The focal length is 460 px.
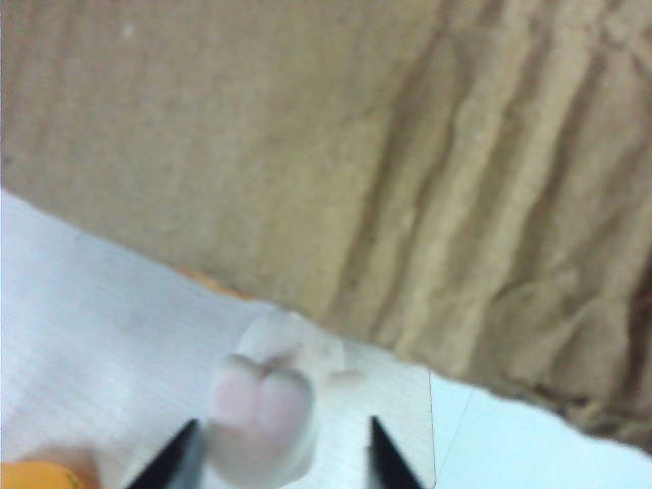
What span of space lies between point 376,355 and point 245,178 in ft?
0.399

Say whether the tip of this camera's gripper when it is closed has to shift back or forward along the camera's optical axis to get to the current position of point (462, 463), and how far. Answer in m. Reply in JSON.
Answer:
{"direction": "forward", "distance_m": 0.061}

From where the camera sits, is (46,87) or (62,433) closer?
(46,87)

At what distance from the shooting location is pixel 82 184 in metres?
0.062

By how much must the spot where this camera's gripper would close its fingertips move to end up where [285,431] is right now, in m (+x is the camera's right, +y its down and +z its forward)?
(-0.001, 0.002, 0.000)

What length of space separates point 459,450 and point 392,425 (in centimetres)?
2.4

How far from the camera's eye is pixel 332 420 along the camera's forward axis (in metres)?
0.159

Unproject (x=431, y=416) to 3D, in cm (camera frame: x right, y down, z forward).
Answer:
(3.4, 6.0, 16.1)

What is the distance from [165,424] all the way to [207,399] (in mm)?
15

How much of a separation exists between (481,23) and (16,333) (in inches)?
7.02

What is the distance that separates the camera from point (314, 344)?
0.529ft

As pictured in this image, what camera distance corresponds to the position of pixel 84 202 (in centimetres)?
6.2

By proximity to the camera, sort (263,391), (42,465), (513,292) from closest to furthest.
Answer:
(513,292)
(263,391)
(42,465)

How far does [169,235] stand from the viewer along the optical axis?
0.061 meters

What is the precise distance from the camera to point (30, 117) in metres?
0.063

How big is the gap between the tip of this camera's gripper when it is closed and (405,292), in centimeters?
5.4

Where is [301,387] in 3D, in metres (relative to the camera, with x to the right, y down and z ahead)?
(-0.006, 0.030, 0.096)

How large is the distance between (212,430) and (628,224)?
0.279ft

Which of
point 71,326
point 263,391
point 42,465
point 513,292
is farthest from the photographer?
point 71,326

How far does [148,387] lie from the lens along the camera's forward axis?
160mm

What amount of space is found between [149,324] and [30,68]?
12.0 cm

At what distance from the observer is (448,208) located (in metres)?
0.054

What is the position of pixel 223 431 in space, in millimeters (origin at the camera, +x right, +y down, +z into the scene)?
(-22, 39, 96)

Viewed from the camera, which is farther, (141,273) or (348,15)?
(141,273)

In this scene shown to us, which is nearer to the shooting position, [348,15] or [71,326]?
[348,15]

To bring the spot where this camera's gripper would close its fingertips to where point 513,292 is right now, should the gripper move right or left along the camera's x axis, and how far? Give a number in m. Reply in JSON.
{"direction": "right", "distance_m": 0.029}

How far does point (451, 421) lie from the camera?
0.160 metres
